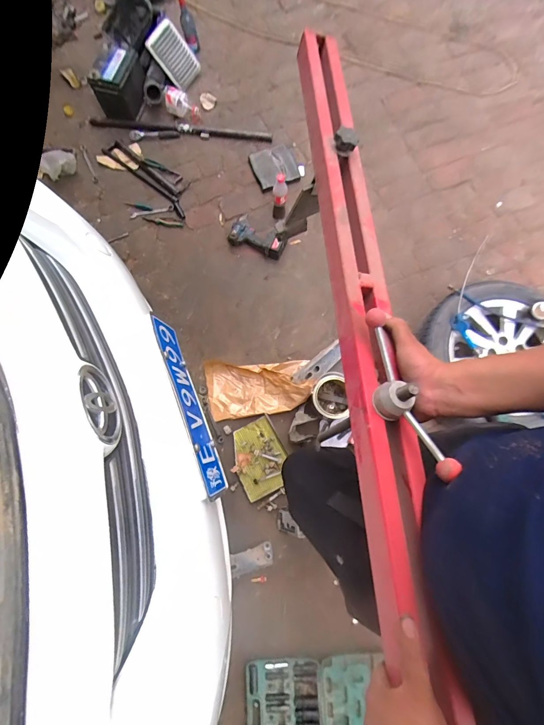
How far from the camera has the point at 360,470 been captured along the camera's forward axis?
1.522ft

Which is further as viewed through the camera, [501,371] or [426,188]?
[426,188]

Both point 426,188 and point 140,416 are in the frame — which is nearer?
point 140,416

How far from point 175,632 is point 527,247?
83.67 inches

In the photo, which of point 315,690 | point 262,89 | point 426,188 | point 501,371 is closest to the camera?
point 501,371

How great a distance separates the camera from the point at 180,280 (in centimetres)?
138.9

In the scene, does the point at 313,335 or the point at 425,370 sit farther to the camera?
the point at 313,335

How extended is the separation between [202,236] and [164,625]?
1.341 meters

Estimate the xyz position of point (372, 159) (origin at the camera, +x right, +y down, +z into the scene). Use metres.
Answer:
(0.485, -0.980, 1.681)

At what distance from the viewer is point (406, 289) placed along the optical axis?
57.54 inches

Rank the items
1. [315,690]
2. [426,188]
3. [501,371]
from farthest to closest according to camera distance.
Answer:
[426,188] > [315,690] > [501,371]

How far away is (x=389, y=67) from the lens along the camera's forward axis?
1471mm

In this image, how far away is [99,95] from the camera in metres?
1.281

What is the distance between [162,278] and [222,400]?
21.22 inches

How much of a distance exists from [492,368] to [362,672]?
4.390ft

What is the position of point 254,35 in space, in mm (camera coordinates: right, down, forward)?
(-68, -1242, 1322)

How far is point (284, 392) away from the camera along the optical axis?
1.326 m

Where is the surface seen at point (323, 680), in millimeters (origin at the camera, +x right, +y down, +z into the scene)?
(178, 1101, 1205)

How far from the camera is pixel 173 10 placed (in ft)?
3.941

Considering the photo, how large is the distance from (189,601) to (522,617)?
1.162 metres

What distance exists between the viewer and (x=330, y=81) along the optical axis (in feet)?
1.980

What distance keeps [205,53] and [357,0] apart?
590 millimetres

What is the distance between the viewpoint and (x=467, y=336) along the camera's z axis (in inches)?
49.92
